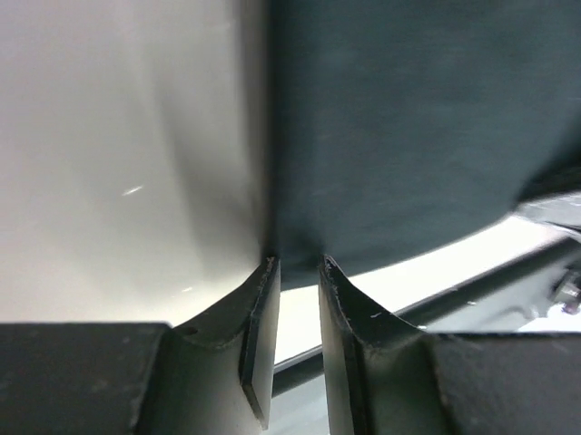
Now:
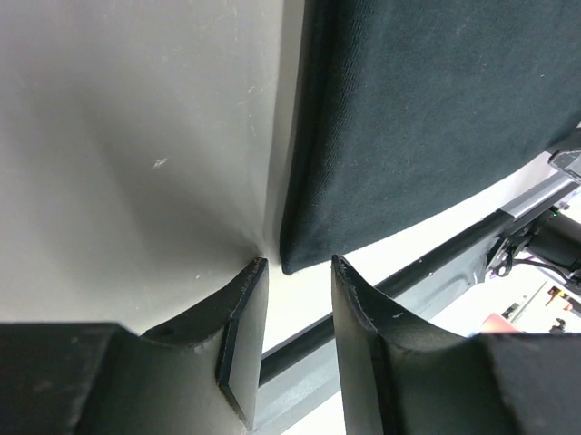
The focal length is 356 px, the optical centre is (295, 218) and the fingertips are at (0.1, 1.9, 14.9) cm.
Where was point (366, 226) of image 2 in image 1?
[360, 254]
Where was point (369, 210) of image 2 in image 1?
[359, 238]
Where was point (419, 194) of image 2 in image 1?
[425, 224]
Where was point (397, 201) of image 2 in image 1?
[395, 231]
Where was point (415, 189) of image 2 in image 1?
[419, 220]
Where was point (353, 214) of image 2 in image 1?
[339, 243]
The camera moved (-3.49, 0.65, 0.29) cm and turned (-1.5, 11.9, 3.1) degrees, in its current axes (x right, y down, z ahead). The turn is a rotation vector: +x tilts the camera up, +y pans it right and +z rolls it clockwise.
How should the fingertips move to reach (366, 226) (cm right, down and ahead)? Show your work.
Match in image 1: (360, 254)
Lens distortion: small
Without the rotation = (360, 254) rotated by (1.5, -11.9, -3.1) degrees = (287, 243)
Disparity in x = 287 - 366 = -79 px
Pixels from centre = 287 - 295 = -8 px
Depth = (focal length * move right - pixels from centre * move ahead) / disparity = (356 * (-3.49) - (-8) * 0.29) / (-79) = (-1242.44 - (-2.32)) / (-79) = -1240.12 / (-79) = 15.7 cm
Right of the camera = (x - centre x) * depth / focal length = (366 - 295) * 15.7 / 356 = 3.1 cm
Down from the camera = (y - centre y) * depth / focal length = (226 - 218) * 15.7 / 356 = 0.4 cm
From the fingertips = (right, down, depth) - fingertips = (3.1, 0.4, 15.7) - (0.1, 1.9, 14.9) = (3.0, -1.5, 0.8) cm
If I closed now, would that point be between the fingertips? no
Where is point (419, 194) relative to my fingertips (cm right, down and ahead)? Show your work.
Match in image 1: (425, 224)
Lens distortion: small
Without the rotation = (425, 224) rotated by (1.5, -11.9, -3.1) degrees = (346, 210)
Disparity in x = 346 - 419 = -73 px
Pixels from centre = 346 - 295 = 51 px
Depth = (focal length * move right - pixels from centre * move ahead) / disparity = (356 * (-3.49) - 51 * 0.29) / (-73) = (-1242.44 - 14.79) / (-73) = -1257.23 / (-73) = 17.2 cm
Right of the camera = (x - centre x) * depth / focal length = (419 - 295) * 17.2 / 356 = 6.0 cm
Down from the camera = (y - centre y) * depth / focal length = (194 - 218) * 17.2 / 356 = -1.2 cm
From the fingertips = (right, down, depth) - fingertips = (6.0, -1.2, 17.2) - (0.1, 1.9, 14.9) = (5.9, -3.1, 2.3) cm
If I closed now, would that point be between the fingertips? no
